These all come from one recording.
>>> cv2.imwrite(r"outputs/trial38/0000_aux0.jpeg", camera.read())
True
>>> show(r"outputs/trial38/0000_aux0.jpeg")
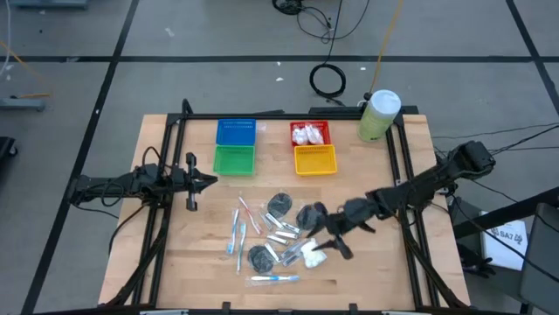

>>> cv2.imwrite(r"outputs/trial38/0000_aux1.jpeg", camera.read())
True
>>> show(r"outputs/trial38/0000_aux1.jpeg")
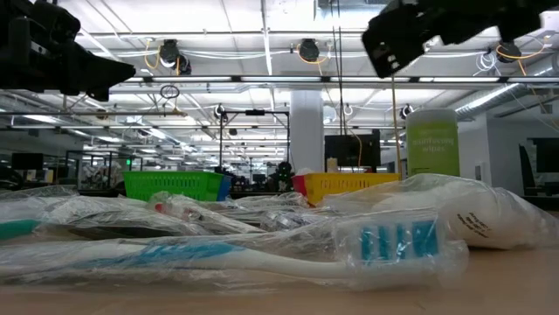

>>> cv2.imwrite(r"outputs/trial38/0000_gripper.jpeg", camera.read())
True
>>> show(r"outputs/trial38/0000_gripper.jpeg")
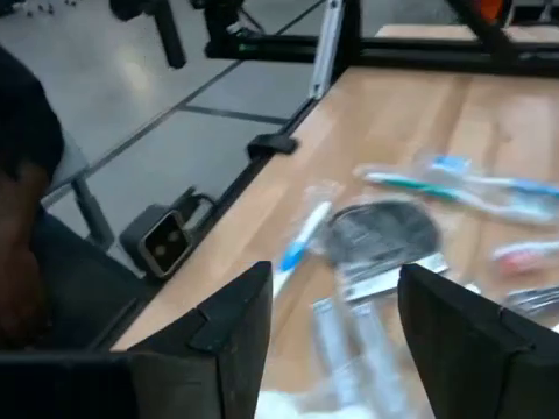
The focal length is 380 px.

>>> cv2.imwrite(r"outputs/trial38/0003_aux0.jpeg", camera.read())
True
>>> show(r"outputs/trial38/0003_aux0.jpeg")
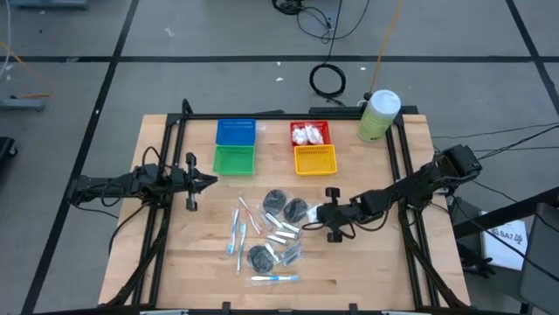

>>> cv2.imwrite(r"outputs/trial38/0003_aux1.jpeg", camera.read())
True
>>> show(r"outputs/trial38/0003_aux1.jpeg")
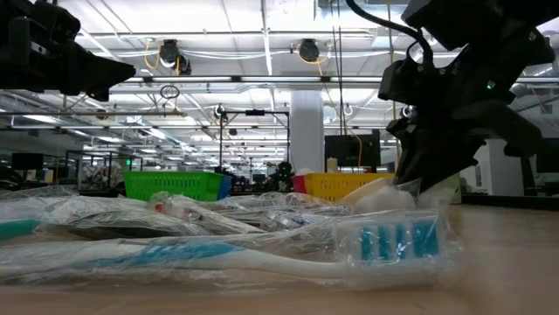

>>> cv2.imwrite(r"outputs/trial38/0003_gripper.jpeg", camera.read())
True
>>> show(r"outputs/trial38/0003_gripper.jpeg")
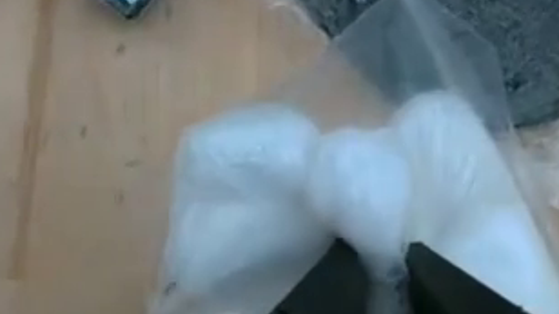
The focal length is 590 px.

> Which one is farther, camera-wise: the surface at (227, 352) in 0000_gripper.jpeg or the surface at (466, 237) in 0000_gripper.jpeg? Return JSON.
{"answer": "surface at (466, 237) in 0000_gripper.jpeg"}
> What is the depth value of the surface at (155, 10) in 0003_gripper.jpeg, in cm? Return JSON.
{"answer_cm": 13}
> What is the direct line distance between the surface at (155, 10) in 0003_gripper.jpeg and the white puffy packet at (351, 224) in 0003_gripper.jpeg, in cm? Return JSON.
{"answer_cm": 7}
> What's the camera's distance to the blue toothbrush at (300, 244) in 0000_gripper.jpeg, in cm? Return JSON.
{"answer_cm": 32}
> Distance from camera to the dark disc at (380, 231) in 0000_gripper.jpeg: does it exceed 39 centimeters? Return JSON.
{"answer": false}
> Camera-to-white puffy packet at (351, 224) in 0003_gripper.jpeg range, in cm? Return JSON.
{"answer_cm": 10}
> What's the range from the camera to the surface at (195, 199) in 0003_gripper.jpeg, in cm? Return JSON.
{"answer_cm": 12}
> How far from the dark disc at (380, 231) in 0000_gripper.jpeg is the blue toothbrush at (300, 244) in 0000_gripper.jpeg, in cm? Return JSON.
{"answer_cm": 7}
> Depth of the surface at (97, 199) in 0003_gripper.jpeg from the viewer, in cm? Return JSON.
{"answer_cm": 12}
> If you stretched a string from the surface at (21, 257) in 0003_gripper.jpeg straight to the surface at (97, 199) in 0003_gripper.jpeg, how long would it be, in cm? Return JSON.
{"answer_cm": 2}
